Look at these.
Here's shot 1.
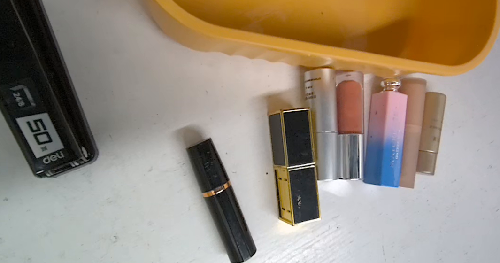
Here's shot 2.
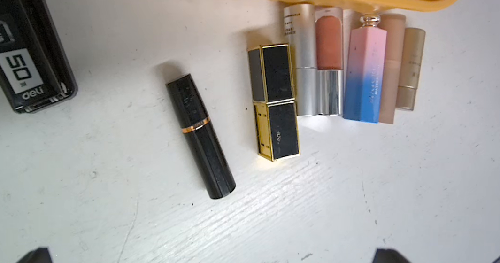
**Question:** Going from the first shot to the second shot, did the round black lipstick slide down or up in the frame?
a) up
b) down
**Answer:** a) up

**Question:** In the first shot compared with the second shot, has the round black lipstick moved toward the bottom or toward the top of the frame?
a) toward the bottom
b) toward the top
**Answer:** a) toward the bottom

